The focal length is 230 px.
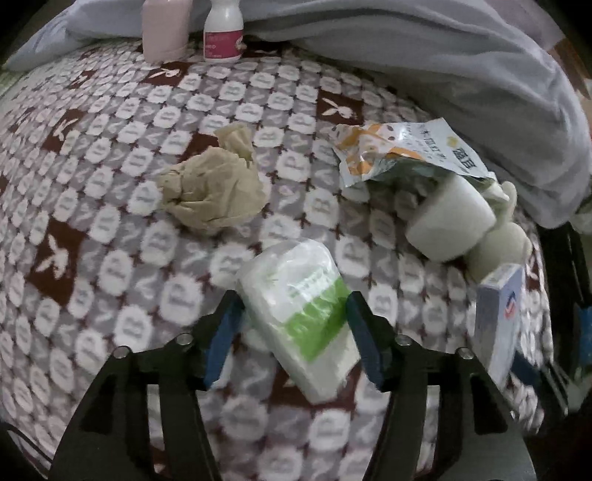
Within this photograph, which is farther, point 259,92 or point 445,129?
point 259,92

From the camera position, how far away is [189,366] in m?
0.066

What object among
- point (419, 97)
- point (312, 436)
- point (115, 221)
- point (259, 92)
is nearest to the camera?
point (312, 436)

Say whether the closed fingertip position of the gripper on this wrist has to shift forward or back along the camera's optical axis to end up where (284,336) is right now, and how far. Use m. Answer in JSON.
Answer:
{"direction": "back", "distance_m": 0.033}

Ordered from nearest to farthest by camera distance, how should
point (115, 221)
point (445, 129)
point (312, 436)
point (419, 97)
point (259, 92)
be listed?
point (312, 436), point (115, 221), point (445, 129), point (259, 92), point (419, 97)

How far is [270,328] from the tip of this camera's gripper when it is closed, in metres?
0.034

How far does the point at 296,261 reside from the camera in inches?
4.49

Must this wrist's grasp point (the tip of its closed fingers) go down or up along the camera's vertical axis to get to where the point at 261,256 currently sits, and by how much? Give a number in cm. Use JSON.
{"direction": "up", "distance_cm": 2.7}

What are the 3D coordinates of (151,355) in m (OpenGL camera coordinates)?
(-0.055, -0.045, -0.068)

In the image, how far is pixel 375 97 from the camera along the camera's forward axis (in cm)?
22.1

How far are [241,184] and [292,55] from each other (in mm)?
246

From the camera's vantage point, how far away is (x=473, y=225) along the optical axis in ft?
0.382

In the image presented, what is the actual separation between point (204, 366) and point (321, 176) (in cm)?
14.5

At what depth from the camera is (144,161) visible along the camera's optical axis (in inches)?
5.57

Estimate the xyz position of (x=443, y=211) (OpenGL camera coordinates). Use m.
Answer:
(0.096, 0.019, -0.122)

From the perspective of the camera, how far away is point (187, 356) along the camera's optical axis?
6.8 cm

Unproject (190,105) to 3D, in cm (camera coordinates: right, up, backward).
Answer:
(-9.5, 12.6, -17.0)

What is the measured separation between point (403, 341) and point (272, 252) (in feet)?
0.242

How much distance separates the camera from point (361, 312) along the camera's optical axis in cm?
9.7

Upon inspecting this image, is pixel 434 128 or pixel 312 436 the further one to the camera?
pixel 434 128

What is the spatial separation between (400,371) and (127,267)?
0.150m

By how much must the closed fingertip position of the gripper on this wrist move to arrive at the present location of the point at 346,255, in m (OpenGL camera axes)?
(0.035, 0.026, -0.014)

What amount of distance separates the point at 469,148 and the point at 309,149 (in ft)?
0.467

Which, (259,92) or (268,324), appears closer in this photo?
(268,324)

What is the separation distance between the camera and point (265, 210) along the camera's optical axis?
146 millimetres

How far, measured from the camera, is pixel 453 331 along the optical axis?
0.437 feet

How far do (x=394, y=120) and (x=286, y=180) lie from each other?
0.160m
